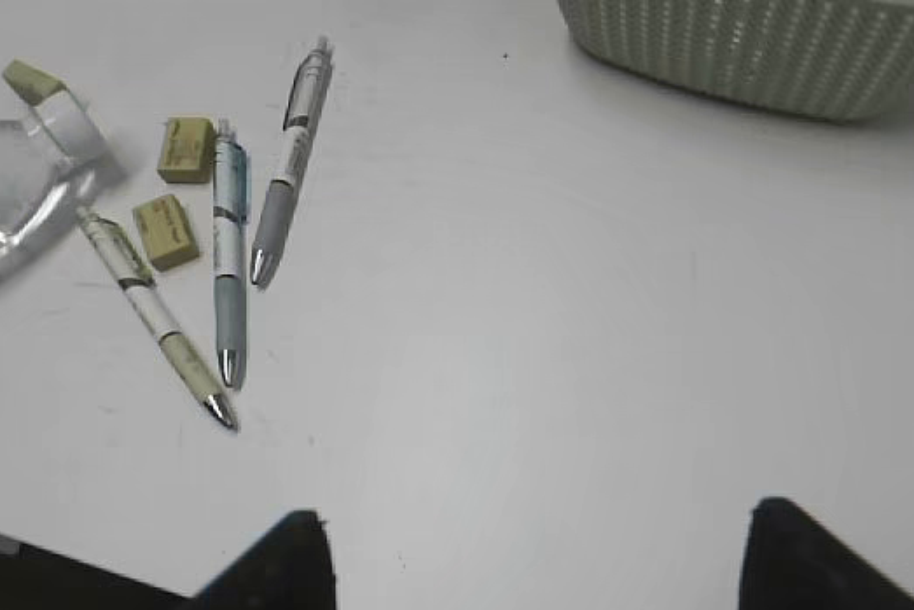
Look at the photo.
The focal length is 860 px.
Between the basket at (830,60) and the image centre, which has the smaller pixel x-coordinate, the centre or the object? the centre
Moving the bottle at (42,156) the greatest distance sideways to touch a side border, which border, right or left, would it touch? right
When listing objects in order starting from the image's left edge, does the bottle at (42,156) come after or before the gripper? before
